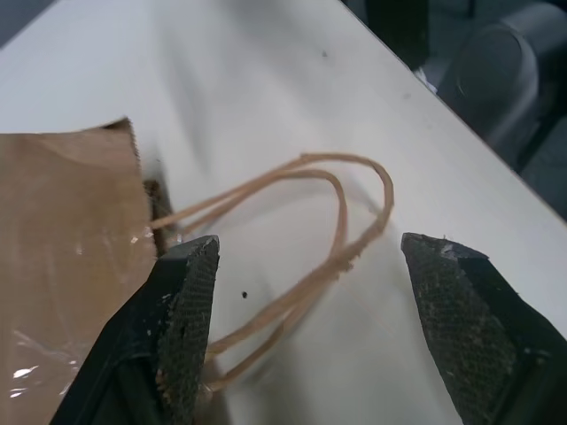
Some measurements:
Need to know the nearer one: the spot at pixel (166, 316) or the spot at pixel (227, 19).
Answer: spot at pixel (166, 316)
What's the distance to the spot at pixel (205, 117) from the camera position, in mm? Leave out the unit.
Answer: 220
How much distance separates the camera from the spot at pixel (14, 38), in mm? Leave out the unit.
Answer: 433
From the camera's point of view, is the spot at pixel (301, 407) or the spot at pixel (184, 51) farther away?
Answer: spot at pixel (184, 51)
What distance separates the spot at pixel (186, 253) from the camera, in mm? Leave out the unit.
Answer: 86
